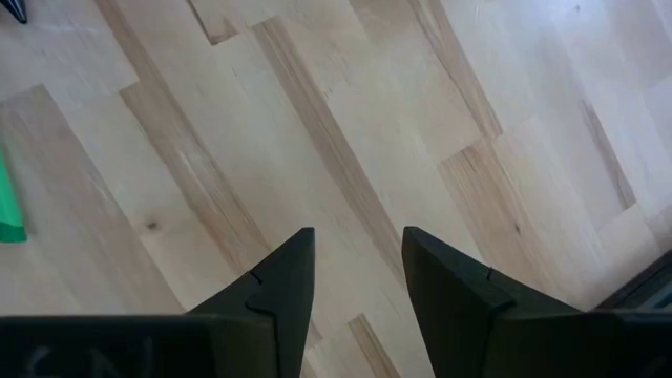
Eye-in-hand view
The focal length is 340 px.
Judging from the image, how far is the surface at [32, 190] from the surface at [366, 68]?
0.199 m
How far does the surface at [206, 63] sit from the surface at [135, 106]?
0.046 m
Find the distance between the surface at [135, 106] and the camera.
0.188 m
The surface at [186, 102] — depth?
0.193 m
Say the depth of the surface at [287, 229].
0.204 m
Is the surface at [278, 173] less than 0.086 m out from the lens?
Nope
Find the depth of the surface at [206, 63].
0.196 m
